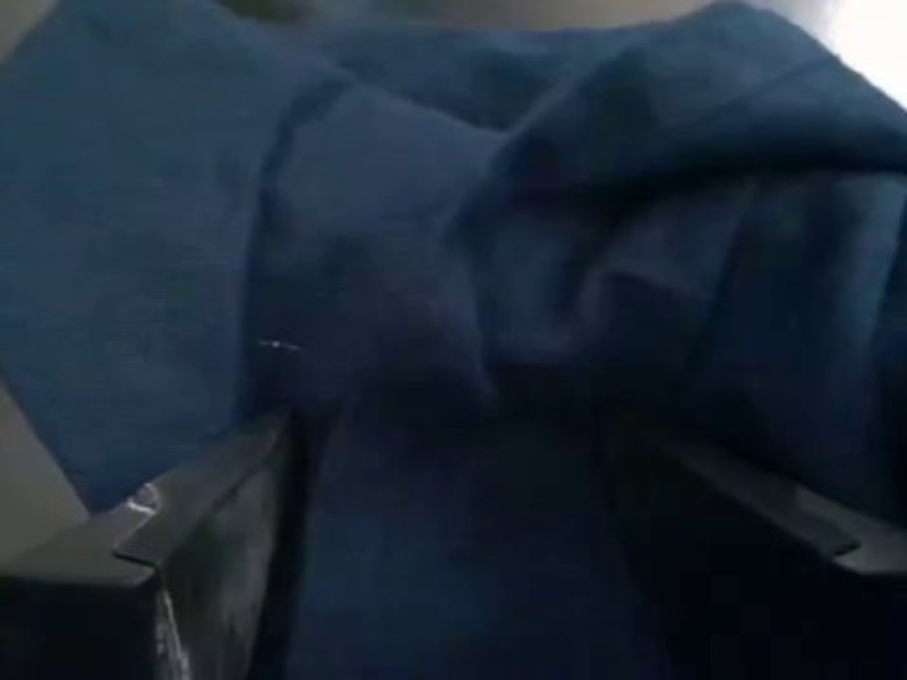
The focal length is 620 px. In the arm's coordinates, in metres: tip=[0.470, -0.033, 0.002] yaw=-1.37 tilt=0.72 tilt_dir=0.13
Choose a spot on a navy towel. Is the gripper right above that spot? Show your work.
Navy towel: pixel (427, 284)
Going straight down, the gripper lands at: (462, 446)
Error right in the image ≈ -0.009 m
Error up in the image ≈ 0.023 m
Image right, in the arm's axes = (cos(yaw), sin(yaw)) = (cos(-1.37), sin(-1.37)) = (0.199, -0.980)
Image up, in the arm's axes = (-sin(yaw), cos(yaw)) = (0.980, 0.199)
Move = error right × image right + error up × image up = -0.009 × (0.199, -0.980) + 0.023 × (0.980, 0.199) = (0.021, 0.013) m
Goal = tip + move = (0.470, -0.033) + (0.021, 0.013) = (0.491, -0.020) m
Distance to move = √(0.021² + 0.013²) = 0.025 m
Lined up (within 0.02 m)? 0.025 ≥ 0.02, so no
